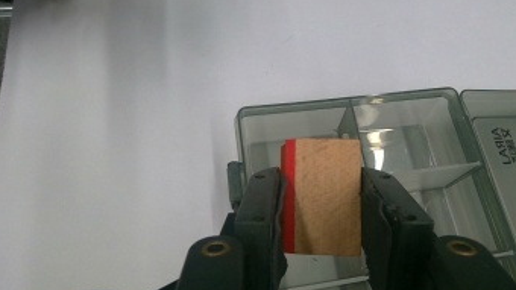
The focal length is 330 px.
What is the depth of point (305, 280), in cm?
19.3
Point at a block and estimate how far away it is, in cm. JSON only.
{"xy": [324, 196], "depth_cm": 8.5}
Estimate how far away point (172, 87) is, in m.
0.229
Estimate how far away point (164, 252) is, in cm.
19.2
